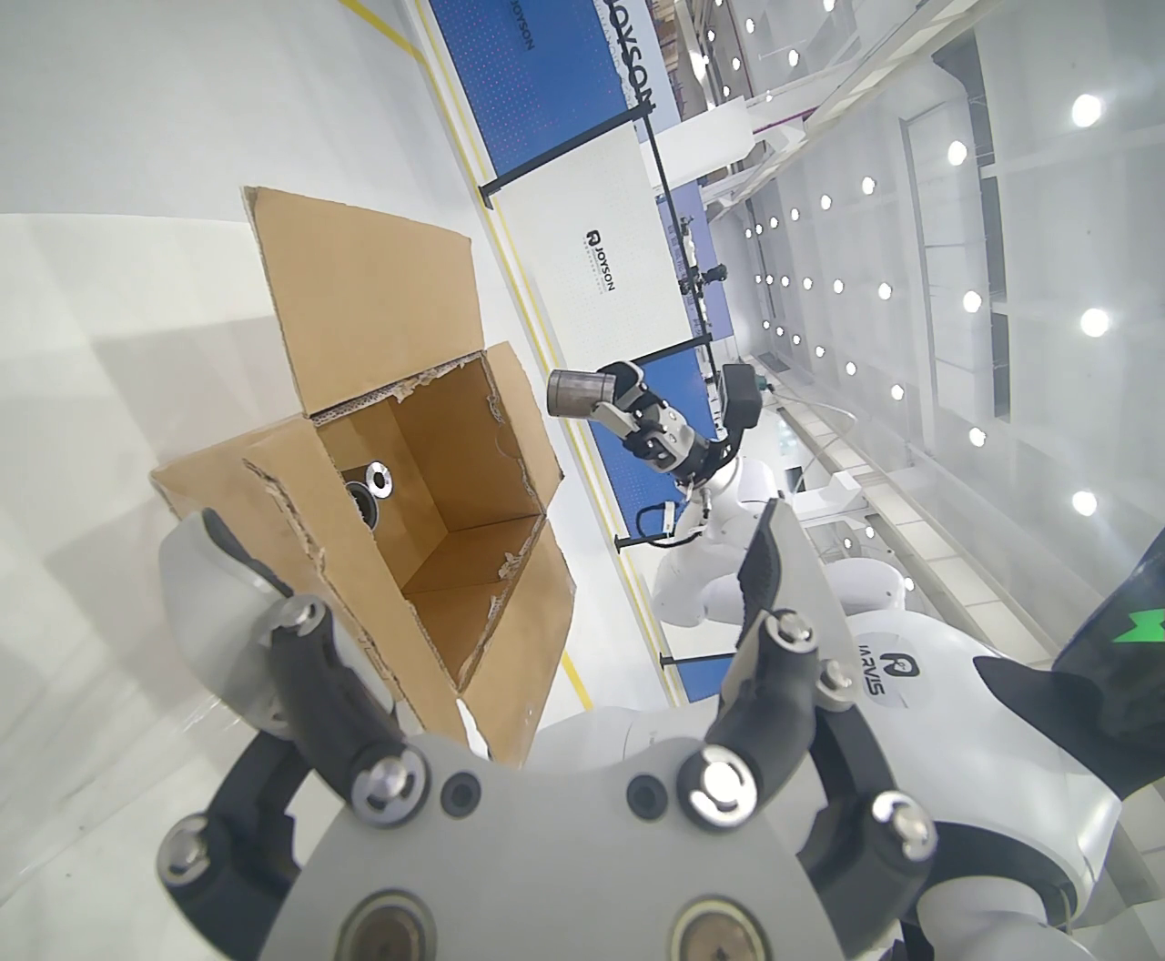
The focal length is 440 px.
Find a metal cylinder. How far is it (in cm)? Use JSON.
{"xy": [579, 391], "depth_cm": 46.1}
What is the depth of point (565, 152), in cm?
260.2
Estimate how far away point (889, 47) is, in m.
3.543
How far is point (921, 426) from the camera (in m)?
5.430
